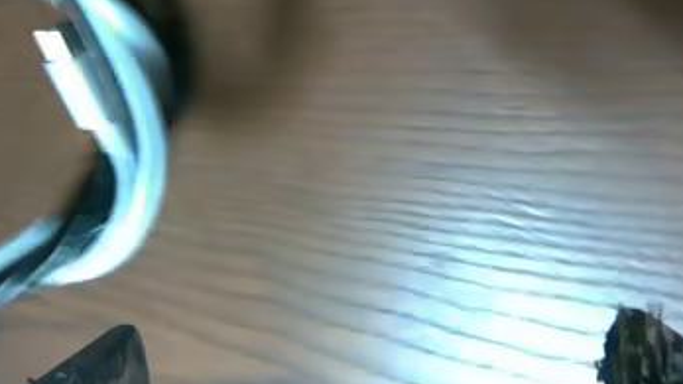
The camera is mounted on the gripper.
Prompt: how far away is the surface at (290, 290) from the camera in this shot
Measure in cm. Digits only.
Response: 21.4

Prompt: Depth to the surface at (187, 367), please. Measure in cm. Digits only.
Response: 24.3

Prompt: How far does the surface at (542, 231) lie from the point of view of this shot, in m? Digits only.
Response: 0.172

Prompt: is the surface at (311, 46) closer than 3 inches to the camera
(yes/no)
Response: no

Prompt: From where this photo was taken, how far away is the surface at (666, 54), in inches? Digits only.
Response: 5.9

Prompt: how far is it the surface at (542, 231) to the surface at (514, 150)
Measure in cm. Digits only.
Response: 2.3

